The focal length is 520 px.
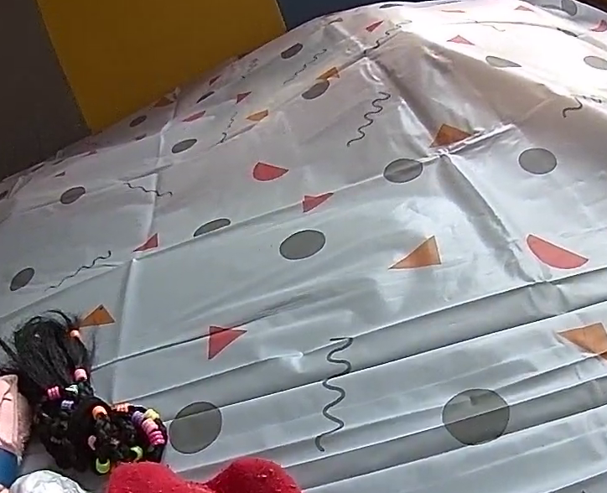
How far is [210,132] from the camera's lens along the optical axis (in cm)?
58.0

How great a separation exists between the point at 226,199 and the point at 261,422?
240 millimetres

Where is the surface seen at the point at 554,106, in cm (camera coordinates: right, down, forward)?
(18.6, -11.8, 35.1)

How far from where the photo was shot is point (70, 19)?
777 millimetres

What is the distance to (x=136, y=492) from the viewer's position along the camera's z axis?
0.566ft

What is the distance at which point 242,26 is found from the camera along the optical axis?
0.785 metres

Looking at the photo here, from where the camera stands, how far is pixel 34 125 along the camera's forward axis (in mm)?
856

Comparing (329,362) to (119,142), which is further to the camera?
(119,142)

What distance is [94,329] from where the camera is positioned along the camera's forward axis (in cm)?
33.6

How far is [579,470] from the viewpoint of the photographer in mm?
175

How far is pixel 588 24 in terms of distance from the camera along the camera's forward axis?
1.926 ft

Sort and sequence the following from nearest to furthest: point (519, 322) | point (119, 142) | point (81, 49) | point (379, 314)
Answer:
point (519, 322) → point (379, 314) → point (119, 142) → point (81, 49)

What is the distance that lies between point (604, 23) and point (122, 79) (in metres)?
0.743

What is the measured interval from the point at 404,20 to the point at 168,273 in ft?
1.232

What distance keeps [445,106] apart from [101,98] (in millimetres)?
648

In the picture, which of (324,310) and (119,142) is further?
(119,142)

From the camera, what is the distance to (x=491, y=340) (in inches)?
9.43

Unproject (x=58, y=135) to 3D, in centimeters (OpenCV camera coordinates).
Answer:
(-43.6, -22.8, 86.4)

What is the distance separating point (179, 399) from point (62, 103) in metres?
0.767

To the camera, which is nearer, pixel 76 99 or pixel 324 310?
pixel 324 310

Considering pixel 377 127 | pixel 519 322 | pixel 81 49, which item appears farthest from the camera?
pixel 81 49

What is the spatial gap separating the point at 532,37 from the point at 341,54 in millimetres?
199

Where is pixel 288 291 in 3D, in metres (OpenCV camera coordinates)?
(-0.009, 0.027, 0.308)
